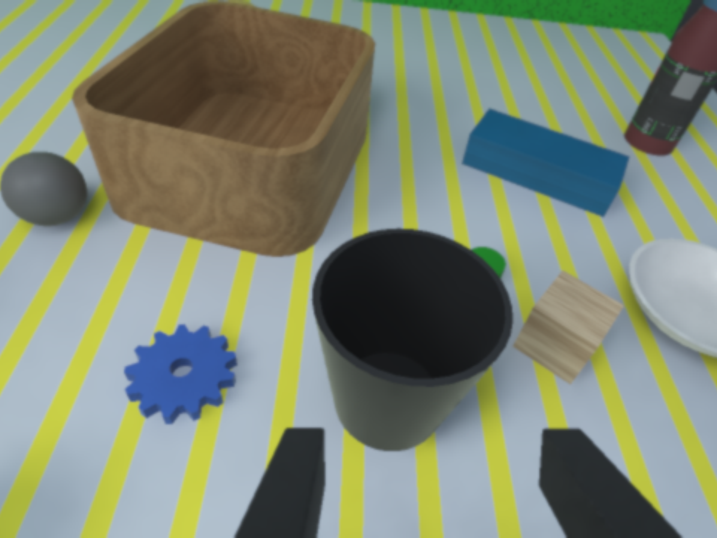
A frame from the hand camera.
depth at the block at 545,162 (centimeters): 35.9
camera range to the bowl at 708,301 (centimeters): 31.0
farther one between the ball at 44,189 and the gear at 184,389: ball
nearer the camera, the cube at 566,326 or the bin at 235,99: cube
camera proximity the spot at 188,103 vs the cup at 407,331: cup at 407,331
